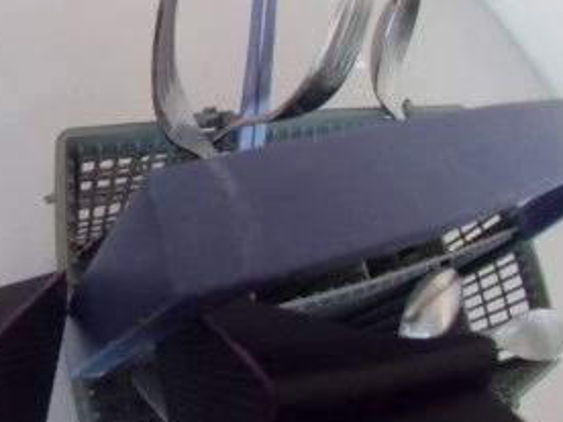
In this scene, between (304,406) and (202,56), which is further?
(202,56)

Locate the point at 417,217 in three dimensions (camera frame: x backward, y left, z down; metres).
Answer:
(-0.078, -0.024, 0.001)

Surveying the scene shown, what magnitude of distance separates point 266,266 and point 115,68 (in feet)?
0.95

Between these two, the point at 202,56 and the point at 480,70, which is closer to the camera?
the point at 202,56

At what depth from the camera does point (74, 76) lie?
0.29 metres

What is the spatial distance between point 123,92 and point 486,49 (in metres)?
0.49

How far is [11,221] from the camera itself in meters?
0.23

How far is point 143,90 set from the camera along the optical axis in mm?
311

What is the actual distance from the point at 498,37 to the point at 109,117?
0.58 m

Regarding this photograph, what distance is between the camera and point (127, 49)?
32.1cm

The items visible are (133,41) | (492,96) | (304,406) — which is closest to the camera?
(304,406)

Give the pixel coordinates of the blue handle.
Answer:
(398, 172)

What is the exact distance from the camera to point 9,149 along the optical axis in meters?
0.25

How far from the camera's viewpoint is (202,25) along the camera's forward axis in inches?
14.33

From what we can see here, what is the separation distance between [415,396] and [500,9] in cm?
75.0

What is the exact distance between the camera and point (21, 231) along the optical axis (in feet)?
0.77

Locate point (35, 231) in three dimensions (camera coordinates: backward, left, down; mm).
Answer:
(-238, 138, 14)

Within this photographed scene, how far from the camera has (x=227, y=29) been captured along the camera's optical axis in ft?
1.23
